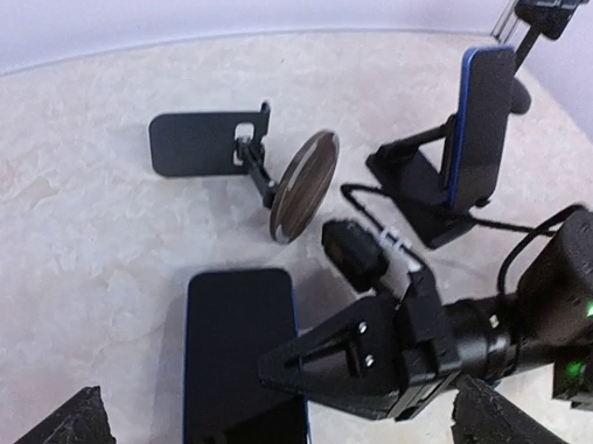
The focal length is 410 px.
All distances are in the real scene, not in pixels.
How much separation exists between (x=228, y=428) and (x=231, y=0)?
0.48m

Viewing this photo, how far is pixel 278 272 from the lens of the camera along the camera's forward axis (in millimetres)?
289

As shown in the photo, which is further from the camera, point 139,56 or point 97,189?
point 139,56

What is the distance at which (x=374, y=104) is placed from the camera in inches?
18.35

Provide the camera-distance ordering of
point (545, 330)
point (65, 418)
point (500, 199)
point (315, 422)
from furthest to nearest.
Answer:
point (500, 199) → point (315, 422) → point (545, 330) → point (65, 418)

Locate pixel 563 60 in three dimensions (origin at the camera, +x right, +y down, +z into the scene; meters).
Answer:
(0.518, -0.305, 0.637)

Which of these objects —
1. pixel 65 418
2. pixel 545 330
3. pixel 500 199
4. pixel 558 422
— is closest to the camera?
pixel 65 418

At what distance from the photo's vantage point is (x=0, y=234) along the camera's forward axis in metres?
0.28

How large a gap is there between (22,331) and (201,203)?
17.9 cm

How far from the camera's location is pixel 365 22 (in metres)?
0.59

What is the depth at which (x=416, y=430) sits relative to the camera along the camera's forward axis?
0.27 m

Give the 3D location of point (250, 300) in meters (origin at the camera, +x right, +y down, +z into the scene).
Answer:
(-0.031, 0.053, 0.275)

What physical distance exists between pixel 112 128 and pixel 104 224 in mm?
111

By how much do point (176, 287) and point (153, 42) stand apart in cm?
34.9

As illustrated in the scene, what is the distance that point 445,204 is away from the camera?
0.34m

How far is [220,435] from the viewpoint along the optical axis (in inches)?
8.66

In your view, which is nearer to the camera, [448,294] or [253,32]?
[448,294]

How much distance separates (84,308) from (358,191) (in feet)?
0.85

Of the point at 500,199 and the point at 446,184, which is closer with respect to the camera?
the point at 446,184

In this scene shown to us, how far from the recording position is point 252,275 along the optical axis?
0.941ft

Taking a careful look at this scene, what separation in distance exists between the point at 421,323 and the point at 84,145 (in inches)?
12.81

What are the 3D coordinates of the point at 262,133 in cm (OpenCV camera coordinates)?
(-2.8, -7.2, 33.2)

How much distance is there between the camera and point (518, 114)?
1.771 feet
